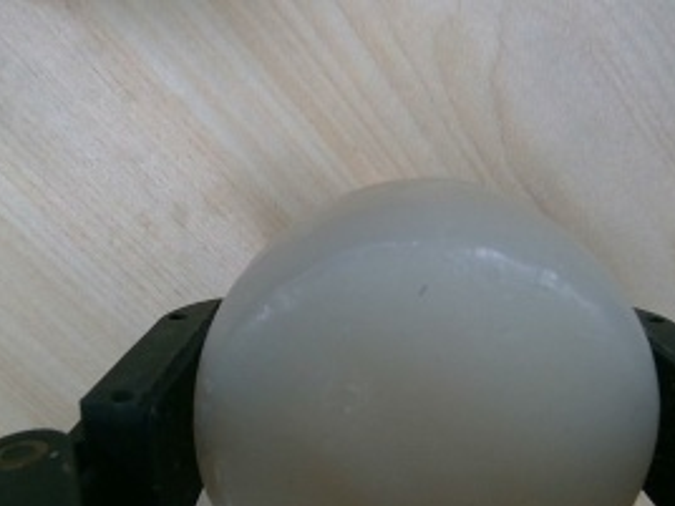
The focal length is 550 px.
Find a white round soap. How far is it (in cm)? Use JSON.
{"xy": [426, 396], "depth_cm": 7.0}
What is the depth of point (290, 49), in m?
0.122
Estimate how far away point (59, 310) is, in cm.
14.1
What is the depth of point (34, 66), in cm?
12.3
